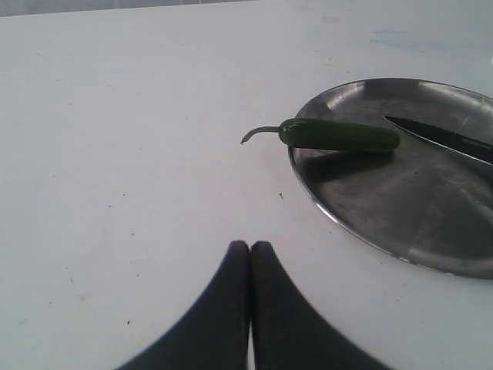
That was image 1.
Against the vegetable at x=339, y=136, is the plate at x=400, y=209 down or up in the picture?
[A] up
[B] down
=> [B] down
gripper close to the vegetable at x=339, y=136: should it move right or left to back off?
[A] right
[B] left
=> [B] left
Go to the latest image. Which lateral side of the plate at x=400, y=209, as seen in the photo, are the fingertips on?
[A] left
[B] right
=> [A] left
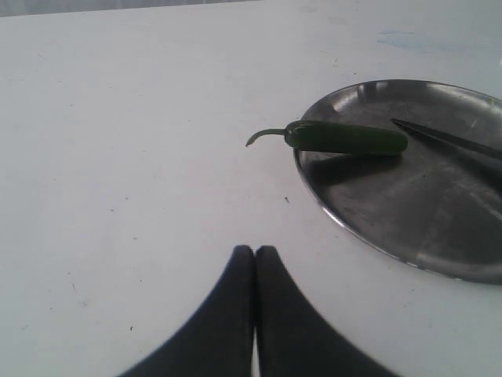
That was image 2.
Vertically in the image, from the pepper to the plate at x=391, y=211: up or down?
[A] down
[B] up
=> [A] down
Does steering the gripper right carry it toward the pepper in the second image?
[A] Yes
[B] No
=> [A] Yes
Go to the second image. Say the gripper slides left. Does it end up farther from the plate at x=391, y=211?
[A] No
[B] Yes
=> [B] Yes
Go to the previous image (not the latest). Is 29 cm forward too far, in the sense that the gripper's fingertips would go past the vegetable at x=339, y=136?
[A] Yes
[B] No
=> [A] Yes
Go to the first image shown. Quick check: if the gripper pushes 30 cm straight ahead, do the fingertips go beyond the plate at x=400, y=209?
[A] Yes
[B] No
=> [A] Yes
